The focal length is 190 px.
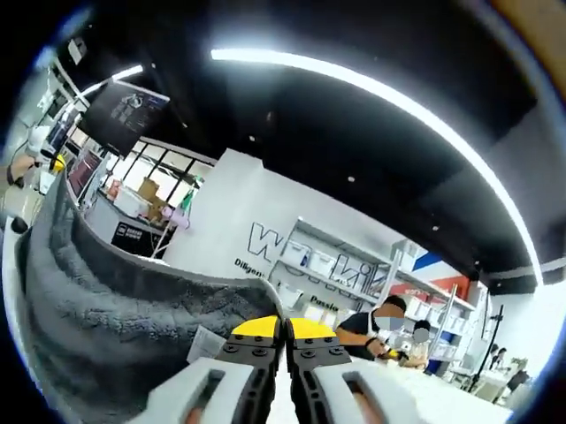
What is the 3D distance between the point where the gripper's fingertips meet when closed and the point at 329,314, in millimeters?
2282

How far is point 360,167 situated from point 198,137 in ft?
9.867

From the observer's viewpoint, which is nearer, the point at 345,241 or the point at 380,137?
the point at 380,137

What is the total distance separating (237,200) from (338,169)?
1.598 m

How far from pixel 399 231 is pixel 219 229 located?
310.6 centimetres

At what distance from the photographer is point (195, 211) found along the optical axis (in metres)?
2.750

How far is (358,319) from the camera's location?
1225 millimetres

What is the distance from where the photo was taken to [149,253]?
2.290 m

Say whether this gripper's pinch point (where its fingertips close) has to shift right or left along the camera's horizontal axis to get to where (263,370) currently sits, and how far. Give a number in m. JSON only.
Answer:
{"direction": "left", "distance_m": 0.019}

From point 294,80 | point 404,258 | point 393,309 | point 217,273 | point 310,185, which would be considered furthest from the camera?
point 310,185

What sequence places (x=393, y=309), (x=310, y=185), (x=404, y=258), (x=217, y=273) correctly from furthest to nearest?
(x=310, y=185), (x=217, y=273), (x=404, y=258), (x=393, y=309)

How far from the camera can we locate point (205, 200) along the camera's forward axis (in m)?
2.799

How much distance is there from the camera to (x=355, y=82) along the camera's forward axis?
1091 mm

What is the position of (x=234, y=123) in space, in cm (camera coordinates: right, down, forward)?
(-75.7, -159.2, 245.1)

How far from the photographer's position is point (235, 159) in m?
2.968

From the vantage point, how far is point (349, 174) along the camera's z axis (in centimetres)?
245.1

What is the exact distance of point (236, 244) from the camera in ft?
9.202

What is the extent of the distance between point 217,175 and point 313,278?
88.82 inches

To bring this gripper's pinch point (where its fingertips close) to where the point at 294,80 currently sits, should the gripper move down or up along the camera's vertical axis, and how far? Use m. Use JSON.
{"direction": "up", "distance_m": 1.599}

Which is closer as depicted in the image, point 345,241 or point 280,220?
point 345,241

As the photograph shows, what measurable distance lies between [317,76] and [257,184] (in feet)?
6.520

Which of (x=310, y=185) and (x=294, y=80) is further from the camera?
(x=310, y=185)

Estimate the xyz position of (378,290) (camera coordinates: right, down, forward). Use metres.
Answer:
(1.497, 1.004, 2.609)

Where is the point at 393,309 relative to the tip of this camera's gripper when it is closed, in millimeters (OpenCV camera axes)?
(797, 557, 998)

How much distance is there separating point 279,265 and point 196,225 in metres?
1.441

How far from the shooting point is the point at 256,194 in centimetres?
299.2

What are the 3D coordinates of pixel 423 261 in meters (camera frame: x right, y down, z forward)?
(2.678, 0.664, 2.843)
